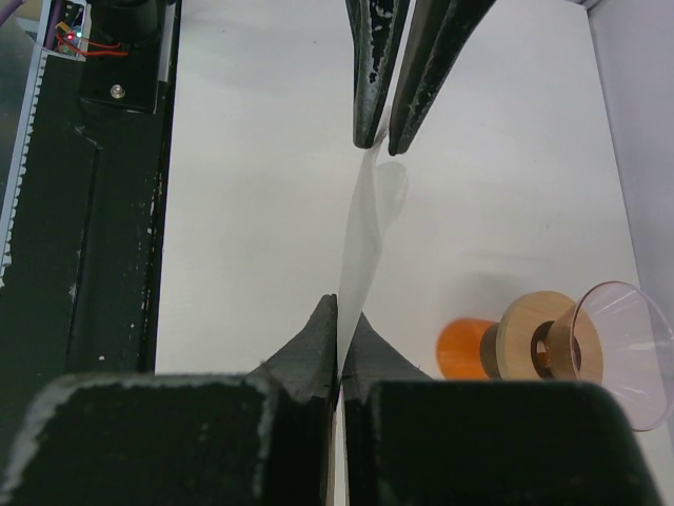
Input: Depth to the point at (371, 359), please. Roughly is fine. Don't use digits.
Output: Nine centimetres.
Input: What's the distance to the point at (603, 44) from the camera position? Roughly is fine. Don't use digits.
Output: Seventy-six centimetres.
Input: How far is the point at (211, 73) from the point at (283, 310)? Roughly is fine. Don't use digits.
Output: Twenty-nine centimetres.
